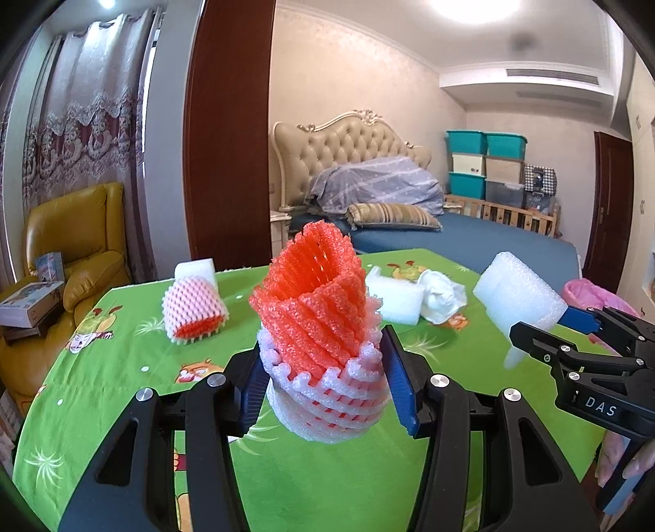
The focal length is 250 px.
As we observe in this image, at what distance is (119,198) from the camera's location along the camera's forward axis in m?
1.106

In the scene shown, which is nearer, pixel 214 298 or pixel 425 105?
pixel 214 298

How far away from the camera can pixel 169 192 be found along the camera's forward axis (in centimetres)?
121.3

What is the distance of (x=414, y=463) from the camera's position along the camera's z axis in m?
0.146

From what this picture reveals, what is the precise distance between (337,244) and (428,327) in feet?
0.867

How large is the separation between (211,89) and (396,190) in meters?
1.618

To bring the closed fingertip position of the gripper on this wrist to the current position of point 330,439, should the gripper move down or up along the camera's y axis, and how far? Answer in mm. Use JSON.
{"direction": "down", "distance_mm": 50}

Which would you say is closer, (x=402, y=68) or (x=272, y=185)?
(x=272, y=185)

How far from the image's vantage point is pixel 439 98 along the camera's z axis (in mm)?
2898

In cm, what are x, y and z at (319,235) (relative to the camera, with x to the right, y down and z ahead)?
(-0.4, -1.6, 11.4)

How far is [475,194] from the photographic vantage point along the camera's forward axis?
297.5cm

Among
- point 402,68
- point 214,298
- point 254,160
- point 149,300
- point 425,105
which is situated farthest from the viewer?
point 425,105

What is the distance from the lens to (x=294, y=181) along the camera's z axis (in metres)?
1.959

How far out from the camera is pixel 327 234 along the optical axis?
0.112 metres

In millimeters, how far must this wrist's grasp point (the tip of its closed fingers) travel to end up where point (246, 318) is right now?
245

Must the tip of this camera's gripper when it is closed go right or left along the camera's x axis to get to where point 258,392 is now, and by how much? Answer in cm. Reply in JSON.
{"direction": "left", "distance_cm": 2.6}

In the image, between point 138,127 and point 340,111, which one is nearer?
point 138,127

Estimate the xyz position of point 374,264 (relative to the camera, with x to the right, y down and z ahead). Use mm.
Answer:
(97, -13, 544)

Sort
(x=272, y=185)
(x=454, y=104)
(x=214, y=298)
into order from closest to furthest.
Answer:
(x=214, y=298) → (x=272, y=185) → (x=454, y=104)

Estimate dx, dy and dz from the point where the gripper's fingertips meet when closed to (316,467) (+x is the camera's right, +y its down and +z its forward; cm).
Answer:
(-1.0, 11.3, 1.7)

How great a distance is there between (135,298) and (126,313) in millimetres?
61

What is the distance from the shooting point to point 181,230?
1319 mm

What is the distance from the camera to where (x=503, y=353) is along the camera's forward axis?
0.252m

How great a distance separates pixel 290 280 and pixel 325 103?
247.3 centimetres

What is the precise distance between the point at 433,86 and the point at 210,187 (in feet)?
12.355

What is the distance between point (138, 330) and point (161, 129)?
1.383 m

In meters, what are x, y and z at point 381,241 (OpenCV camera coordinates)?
(0.268, -0.149, 1.281)
